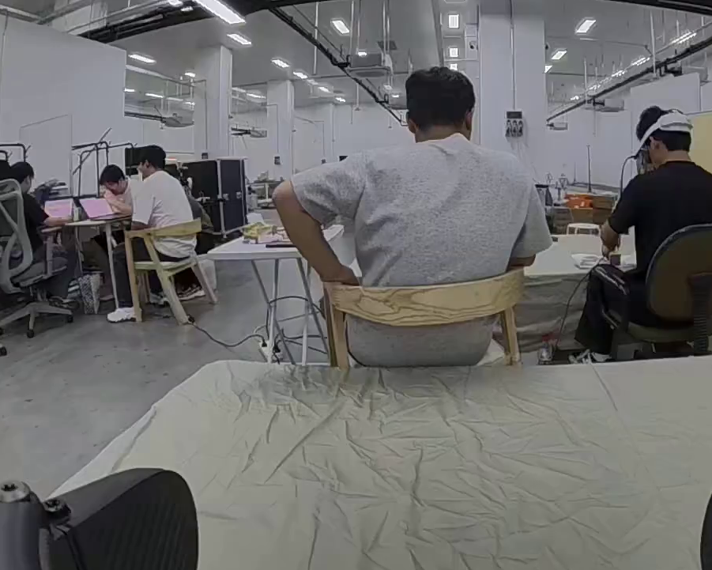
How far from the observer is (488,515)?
0.589 meters

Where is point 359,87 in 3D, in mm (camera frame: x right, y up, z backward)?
(-34, 3655, -7877)

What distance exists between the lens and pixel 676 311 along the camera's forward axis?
131.4cm

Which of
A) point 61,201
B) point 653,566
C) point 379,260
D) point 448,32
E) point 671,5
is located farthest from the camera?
point 448,32

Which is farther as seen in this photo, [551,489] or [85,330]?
[85,330]

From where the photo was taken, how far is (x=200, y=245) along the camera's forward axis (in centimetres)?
376.5

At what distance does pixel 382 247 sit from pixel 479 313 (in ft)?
0.905

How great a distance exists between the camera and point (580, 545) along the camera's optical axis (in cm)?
49.2

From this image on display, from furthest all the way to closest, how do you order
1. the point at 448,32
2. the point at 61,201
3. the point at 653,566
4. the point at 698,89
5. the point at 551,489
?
1. the point at 448,32
2. the point at 61,201
3. the point at 698,89
4. the point at 551,489
5. the point at 653,566

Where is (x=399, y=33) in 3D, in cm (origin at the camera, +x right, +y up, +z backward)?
(62.7, 456.3, -734.0)

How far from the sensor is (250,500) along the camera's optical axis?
0.671 meters

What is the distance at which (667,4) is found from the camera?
4.514 m

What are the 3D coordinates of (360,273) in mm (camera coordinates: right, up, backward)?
(11, 30, -1144)

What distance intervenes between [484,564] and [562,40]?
848.7 cm

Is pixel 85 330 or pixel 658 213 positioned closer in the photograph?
pixel 658 213

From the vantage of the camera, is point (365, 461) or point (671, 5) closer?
point (365, 461)

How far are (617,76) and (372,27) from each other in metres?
4.697

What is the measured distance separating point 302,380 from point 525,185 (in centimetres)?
73.9

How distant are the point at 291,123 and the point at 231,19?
98.71 inches

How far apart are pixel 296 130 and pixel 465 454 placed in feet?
26.861

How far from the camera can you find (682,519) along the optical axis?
47.4cm

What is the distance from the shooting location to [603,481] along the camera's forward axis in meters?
0.604

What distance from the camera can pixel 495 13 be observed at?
5.649m
